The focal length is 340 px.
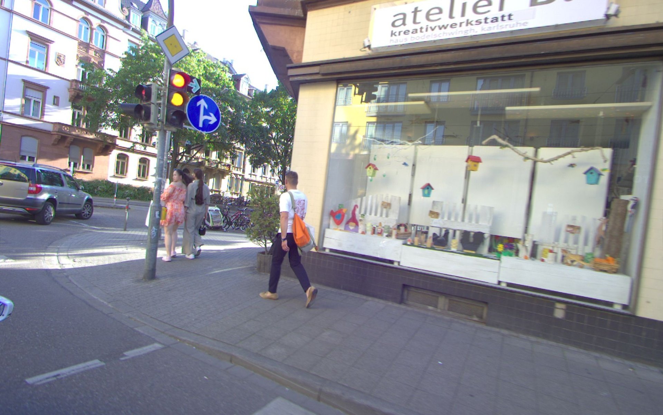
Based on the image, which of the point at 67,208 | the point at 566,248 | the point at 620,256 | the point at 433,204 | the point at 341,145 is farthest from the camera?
the point at 67,208

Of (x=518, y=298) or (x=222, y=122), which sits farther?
(x=222, y=122)

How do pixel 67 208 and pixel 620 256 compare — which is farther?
pixel 67 208

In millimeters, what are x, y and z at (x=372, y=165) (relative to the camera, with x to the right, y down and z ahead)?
(655, -818, 5674)

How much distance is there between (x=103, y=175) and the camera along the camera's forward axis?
34.9 m

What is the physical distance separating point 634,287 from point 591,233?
83 cm

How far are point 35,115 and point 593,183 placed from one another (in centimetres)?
4006

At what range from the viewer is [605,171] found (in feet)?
13.8

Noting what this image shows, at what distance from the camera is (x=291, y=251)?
14.4ft

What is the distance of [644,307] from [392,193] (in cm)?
341

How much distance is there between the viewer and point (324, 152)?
5.62 metres

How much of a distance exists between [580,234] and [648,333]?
1218 mm

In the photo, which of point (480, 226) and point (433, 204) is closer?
point (480, 226)

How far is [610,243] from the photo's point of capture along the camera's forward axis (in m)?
4.05

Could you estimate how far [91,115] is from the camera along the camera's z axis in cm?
2882

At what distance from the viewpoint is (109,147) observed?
3472cm

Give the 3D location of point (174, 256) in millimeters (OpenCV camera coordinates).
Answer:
(-3082, 738, 6637)

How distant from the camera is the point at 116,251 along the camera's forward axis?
7.31 m

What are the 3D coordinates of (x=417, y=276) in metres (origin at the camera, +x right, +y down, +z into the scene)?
(1.20, 0.82, 4.82)

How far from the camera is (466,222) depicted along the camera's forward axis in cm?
502

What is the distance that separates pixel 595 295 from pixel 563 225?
104 centimetres

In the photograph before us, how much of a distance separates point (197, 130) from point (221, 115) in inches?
22.4

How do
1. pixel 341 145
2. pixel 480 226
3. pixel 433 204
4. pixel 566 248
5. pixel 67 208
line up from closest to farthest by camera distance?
pixel 566 248, pixel 480 226, pixel 433 204, pixel 341 145, pixel 67 208
